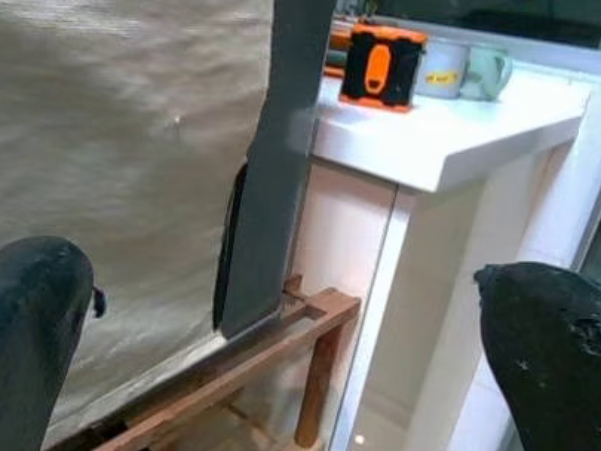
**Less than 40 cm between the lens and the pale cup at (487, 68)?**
no

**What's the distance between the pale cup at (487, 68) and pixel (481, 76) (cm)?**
approx. 1.3 cm

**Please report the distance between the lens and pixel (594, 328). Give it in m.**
approx. 0.076 m

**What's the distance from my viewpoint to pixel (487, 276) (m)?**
approx. 0.100 m

